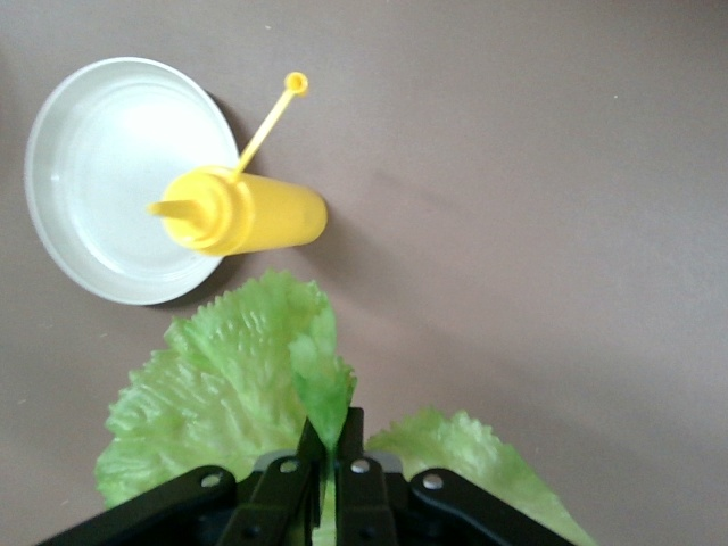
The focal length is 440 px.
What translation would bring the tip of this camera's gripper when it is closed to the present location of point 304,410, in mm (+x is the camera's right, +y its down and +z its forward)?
(-13, -9, 0)

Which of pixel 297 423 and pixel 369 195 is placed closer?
pixel 297 423

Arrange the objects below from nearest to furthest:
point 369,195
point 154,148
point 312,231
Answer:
point 312,231 → point 369,195 → point 154,148

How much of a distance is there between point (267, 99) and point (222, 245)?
181 mm

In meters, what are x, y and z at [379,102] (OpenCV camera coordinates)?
(0.009, -0.130, 0.332)

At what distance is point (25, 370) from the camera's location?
427 mm

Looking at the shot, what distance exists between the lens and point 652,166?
303 millimetres

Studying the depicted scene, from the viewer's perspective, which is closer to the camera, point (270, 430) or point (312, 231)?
point (270, 430)

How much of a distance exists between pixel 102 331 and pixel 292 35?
1.016 feet

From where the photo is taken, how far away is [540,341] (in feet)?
1.080

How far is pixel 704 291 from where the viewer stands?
305 millimetres

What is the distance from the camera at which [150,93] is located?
0.357 metres

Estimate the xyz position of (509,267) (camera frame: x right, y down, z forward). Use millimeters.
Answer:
(106, -5, 328)

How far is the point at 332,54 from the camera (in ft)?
1.097

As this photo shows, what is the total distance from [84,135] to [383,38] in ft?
0.871

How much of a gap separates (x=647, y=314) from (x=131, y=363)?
0.431 m

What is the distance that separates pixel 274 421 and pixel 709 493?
341 mm

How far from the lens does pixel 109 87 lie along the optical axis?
361mm

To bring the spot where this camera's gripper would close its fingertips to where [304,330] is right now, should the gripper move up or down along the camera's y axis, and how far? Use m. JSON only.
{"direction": "up", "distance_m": 0.038}

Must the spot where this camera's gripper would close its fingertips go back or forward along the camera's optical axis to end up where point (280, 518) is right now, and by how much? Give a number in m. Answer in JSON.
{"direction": "back", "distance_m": 0.072}

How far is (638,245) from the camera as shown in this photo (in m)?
0.310

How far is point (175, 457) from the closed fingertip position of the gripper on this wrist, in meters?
0.062

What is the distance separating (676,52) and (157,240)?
1.353ft

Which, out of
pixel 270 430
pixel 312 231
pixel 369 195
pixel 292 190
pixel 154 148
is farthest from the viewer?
pixel 154 148

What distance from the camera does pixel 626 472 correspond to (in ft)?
1.077

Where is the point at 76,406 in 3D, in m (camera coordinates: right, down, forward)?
(-0.280, 0.127, 0.420)

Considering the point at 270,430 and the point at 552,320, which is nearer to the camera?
the point at 270,430
